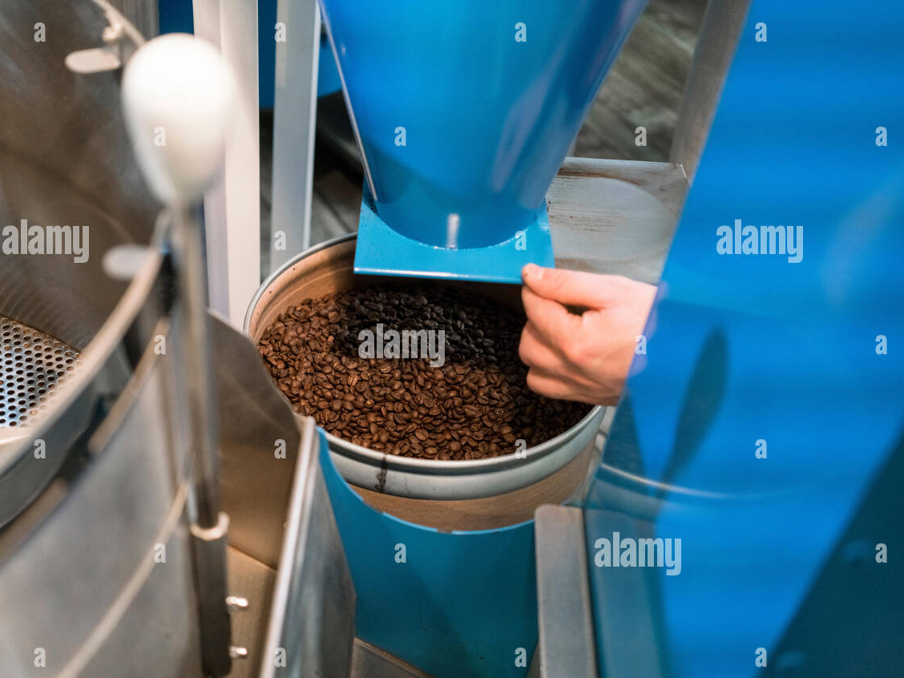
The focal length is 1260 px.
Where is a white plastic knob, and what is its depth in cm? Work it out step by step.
Pixel: (178, 114)
Endpoints: (175, 34), (182, 203)
Size in pixels = sqrt((182 - 175)^2 + (203 - 34)^2) = 169 px
Physical size ≈ 6.9 cm
Depth = focal length * physical size / size in pixels = 1260 * 6.9 / 169 = 51.4 cm
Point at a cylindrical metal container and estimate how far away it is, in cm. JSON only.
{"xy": [437, 522], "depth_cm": 99.0}
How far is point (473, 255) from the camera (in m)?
0.922
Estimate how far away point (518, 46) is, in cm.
77.6
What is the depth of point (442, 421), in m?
1.080
